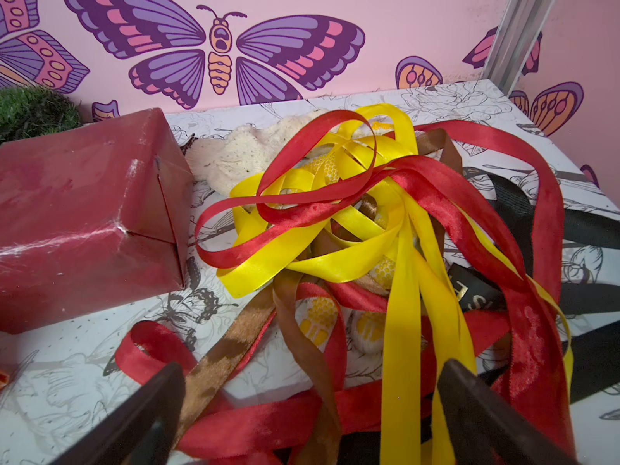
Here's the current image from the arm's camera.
Input: Is pixel (269, 224) nearer than 10 in to the camera or not? Return a boolean.
Output: True
Input: Tell me if pixel (362, 224) is nearer to the camera than 4 in. Return a boolean.
Output: False
Input: At what distance from the camera does pixel (590, 398) appear?
Output: 5.6 in
Input: How much greater is the camera distance to pixel (394, 151) than to pixel (275, 366)?
Output: 2.1 in
Input: I wonder if pixel (539, 181) is further away from the camera than pixel (615, 352). Return a boolean.
Output: True
Input: How far from pixel (362, 224) is pixel (269, 224)?
Output: 3.0 in
